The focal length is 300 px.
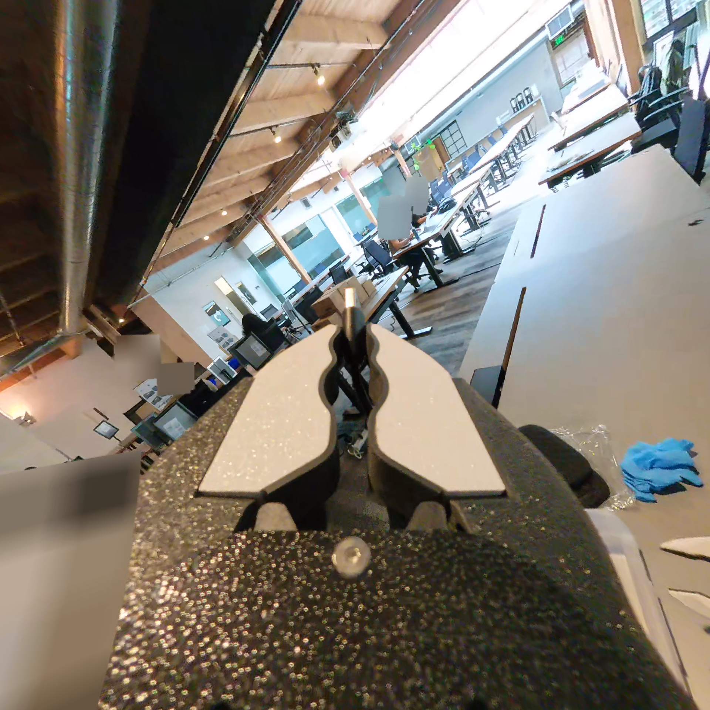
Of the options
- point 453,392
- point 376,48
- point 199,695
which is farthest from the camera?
point 376,48

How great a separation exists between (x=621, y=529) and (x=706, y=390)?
1.272ft

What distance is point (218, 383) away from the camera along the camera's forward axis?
3.730 metres

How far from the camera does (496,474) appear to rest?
0.216 feet

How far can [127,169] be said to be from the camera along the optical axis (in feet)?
8.328

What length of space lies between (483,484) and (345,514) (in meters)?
2.125

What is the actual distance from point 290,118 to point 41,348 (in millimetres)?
5533

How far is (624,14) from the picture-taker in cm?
359.2

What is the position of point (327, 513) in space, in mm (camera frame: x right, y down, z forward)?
(-191, 1084, 2038)

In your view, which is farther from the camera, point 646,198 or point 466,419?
point 646,198

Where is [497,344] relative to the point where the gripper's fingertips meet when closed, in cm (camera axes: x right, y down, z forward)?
(53.4, -3.0, 97.6)

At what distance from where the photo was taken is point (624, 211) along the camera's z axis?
1366 millimetres

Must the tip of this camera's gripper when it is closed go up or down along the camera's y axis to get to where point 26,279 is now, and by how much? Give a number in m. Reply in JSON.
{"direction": "up", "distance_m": 0.959}

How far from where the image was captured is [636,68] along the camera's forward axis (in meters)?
3.758

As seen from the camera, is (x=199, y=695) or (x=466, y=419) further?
(x=466, y=419)

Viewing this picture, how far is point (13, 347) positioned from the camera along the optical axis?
4812mm

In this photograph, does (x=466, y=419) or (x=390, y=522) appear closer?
(x=466, y=419)

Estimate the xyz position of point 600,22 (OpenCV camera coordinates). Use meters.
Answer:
(3.739, -5.075, 4.540)

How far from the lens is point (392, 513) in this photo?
1.501 metres

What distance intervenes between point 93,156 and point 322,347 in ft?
9.024

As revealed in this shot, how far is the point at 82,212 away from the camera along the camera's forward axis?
2378 millimetres

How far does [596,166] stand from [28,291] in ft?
22.388

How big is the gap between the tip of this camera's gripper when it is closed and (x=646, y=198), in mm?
1913

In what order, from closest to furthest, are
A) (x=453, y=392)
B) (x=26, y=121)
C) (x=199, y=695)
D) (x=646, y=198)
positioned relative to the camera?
(x=199, y=695)
(x=453, y=392)
(x=646, y=198)
(x=26, y=121)

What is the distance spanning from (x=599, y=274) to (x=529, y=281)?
288 mm

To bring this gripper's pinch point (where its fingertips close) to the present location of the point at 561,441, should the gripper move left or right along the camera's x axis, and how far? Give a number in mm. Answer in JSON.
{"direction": "right", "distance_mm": 449}

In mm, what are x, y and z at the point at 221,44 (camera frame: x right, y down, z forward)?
(-696, -1619, 1551)
